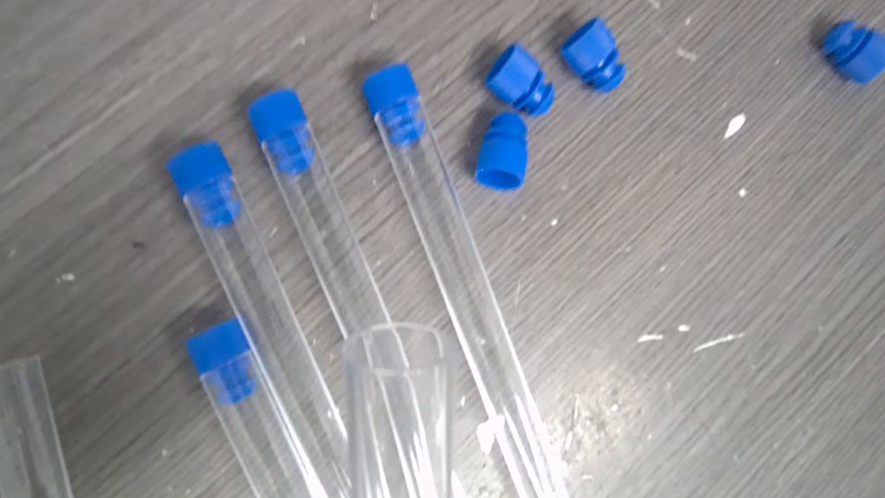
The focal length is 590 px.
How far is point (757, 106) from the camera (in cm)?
21.7
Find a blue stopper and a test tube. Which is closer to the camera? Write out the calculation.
Blue stopper: pixel (590, 48), depth ≈ 18.8 cm
Test tube: pixel (13, 401), depth ≈ 15.8 cm
Depths: 15.8 < 18.8
Closer to the camera: test tube
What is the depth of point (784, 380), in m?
0.21
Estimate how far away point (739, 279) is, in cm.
21.2
